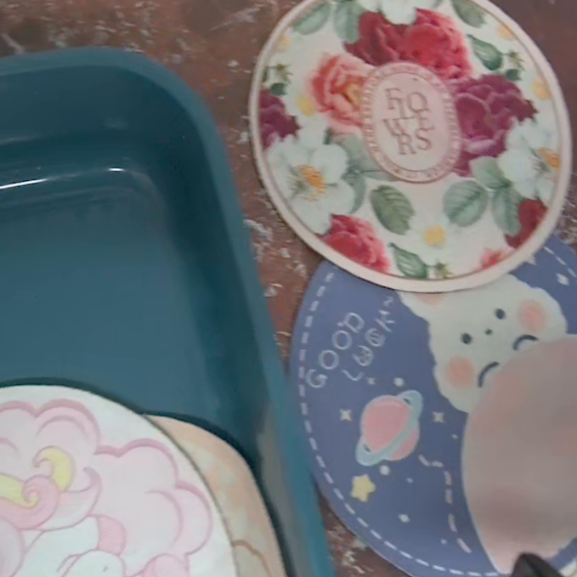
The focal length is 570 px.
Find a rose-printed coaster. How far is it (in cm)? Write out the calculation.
Location: (408, 101)
Opposite edges: (252, 132), (569, 132)
Size in the image = 569 - 252 = 317 px
Physical size ~ 17.9 cm
Depth = focal length * physical size / size in the image = 570 * 17.9 / 317 = 32.2 cm
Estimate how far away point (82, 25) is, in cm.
31.1
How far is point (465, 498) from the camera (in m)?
0.27
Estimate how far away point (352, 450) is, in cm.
27.2
